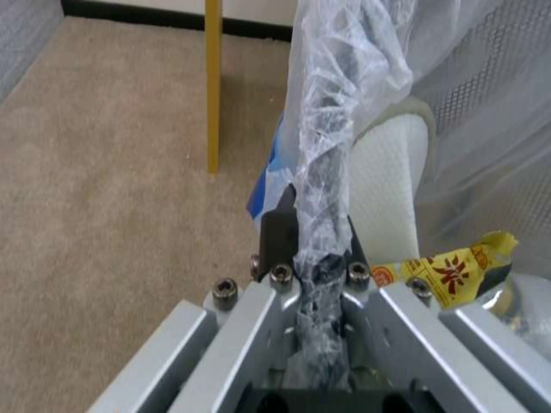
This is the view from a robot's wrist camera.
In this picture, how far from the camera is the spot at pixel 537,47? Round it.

around 16 cm

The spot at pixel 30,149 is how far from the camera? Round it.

around 66 cm

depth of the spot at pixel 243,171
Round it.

around 72 cm

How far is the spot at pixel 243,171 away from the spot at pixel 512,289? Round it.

around 61 cm

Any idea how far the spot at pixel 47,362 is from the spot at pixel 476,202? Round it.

around 58 cm

